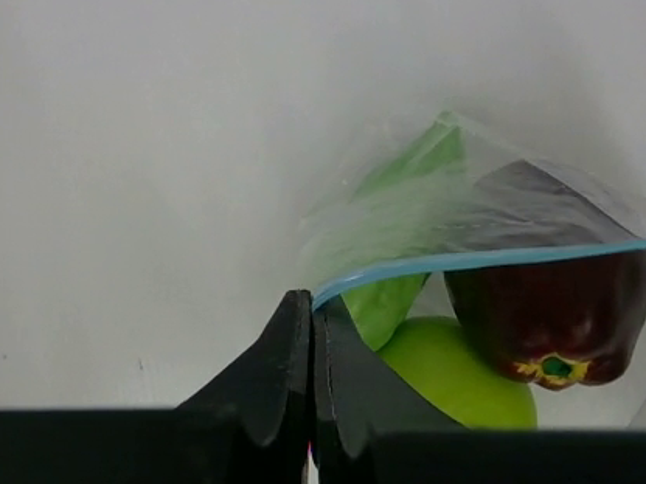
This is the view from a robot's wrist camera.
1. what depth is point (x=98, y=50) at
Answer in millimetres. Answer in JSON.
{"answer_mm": 370}
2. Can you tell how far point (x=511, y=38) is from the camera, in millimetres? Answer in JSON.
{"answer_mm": 338}
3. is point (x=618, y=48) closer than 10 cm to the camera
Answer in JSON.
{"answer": false}
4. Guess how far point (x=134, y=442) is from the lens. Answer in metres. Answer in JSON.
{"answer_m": 0.033}
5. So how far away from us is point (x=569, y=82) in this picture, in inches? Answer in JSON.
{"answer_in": 13.0}
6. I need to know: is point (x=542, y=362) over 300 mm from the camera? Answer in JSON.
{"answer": false}
